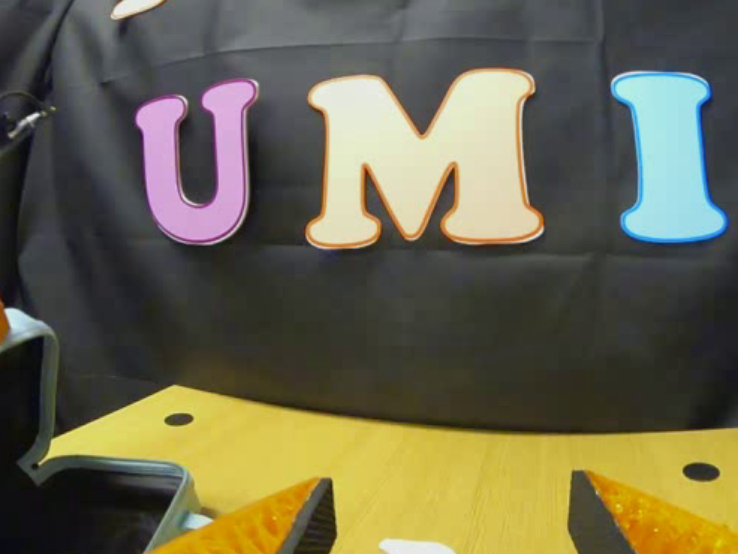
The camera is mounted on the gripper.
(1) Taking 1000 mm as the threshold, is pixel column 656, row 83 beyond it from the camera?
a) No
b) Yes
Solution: a
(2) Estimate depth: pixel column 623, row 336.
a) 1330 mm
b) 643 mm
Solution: b
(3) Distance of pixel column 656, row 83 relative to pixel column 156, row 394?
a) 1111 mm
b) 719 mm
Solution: a
